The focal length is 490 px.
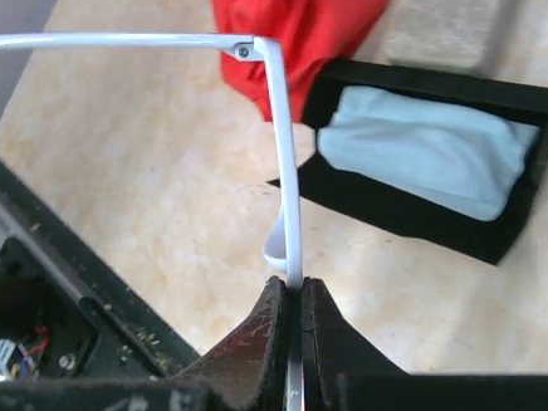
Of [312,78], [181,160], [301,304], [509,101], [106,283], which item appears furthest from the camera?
[106,283]

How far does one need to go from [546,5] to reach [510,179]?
0.115 metres

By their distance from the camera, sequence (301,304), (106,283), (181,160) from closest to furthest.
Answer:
(301,304) → (181,160) → (106,283)

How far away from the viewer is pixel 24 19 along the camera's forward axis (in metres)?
0.678

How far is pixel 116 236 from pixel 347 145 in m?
0.253

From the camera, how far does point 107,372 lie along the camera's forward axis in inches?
17.23

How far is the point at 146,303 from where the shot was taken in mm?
444

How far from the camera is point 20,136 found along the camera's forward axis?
0.624 meters

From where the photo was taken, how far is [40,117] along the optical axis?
0.607 metres

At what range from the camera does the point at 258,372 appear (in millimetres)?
79

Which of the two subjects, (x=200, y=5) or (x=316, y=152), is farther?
(x=200, y=5)

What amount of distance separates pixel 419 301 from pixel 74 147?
1.361 ft

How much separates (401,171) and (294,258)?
0.679ft

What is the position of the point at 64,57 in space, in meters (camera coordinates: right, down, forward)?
(-0.247, -0.176, 0.608)

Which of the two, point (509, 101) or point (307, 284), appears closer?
point (307, 284)

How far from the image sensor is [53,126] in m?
0.586

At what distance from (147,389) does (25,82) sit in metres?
0.707

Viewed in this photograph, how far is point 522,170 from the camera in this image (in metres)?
0.271

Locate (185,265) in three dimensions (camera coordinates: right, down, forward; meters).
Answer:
(-0.073, 0.051, 0.418)

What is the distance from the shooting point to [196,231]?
0.419 m

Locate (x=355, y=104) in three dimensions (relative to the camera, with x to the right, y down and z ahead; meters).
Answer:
(0.058, -0.071, 0.347)

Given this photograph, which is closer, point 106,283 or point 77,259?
point 106,283

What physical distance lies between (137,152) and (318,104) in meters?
0.215
